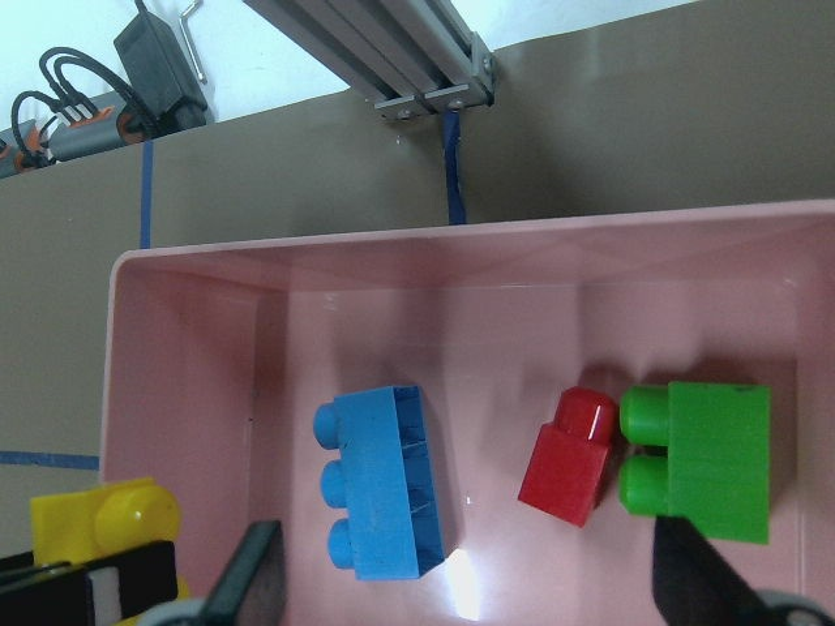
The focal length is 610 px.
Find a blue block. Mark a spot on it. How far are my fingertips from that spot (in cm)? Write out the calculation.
Where the fingertips would meet: pixel (465, 532), depth ≈ 16.0 cm
Blue block: pixel (386, 540), depth ≈ 30.3 cm
Forward = object depth - fingertip depth = 30.3 - 16.0 = 14.3 cm
Right of the fingertips ≈ -2.8 cm
Down from the fingertips ≈ 5.5 cm
Total distance = sqrt(forward^2 + right^2 + down^2) = sqrt(14.3^2 + (-2.8)^2 + 5.5^2) = 15.6 cm
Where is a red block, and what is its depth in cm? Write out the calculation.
Position in the image: (561, 485)
Edges: (552, 514), (593, 392)
Size in pixels = sqrt((593 - 552)^2 + (514 - 392)^2) = 129 px
Real size ≈ 5.9 cm
Distance = focal length * real size / size in pixels = 610 * 5.9 / 129 = 27.9 cm
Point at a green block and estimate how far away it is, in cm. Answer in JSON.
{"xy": [711, 427], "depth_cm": 24.9}
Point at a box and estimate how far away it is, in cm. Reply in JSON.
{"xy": [232, 338], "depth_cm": 37.0}
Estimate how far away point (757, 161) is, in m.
0.28
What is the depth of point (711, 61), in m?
0.29
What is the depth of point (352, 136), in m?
0.37
